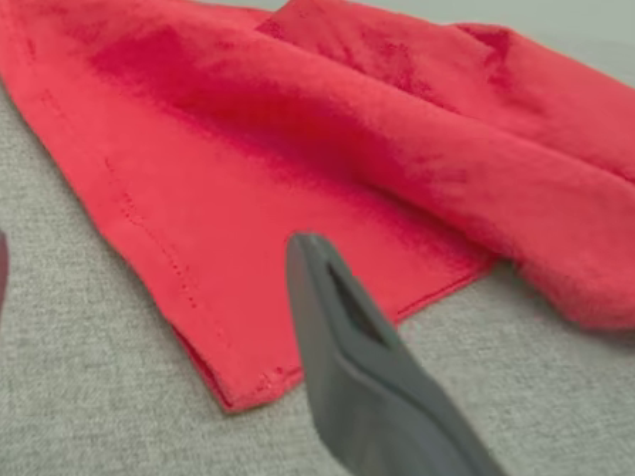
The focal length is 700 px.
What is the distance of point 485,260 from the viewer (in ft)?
0.854

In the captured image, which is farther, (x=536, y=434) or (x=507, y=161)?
(x=507, y=161)

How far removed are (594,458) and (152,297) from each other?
13.0cm

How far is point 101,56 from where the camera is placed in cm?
26.1

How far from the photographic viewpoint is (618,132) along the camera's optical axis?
0.969 feet

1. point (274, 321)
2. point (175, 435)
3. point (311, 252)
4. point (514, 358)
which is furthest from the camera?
point (514, 358)

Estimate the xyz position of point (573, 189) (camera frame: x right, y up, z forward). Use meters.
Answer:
(0.080, 0.016, 0.253)

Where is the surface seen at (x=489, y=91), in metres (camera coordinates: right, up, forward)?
(0.064, 0.057, 0.290)

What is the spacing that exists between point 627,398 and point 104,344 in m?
0.161

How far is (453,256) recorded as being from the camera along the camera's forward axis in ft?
0.835

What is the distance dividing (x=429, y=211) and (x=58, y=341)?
139 mm

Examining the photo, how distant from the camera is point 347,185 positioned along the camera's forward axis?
0.261m

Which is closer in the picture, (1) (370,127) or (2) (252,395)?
(2) (252,395)

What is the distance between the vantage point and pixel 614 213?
255mm

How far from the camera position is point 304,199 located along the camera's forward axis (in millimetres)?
249

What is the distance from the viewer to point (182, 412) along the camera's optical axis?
0.173m

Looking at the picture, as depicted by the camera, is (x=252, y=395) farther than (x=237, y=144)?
No

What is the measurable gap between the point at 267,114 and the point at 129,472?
0.142 m

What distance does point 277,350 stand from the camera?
19.4cm

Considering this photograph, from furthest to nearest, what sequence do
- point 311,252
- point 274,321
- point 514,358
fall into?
point 514,358, point 274,321, point 311,252

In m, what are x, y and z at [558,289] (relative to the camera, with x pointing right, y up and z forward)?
(0.074, -0.016, 0.246)

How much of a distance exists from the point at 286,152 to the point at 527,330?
0.323 ft

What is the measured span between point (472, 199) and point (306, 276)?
0.158 meters
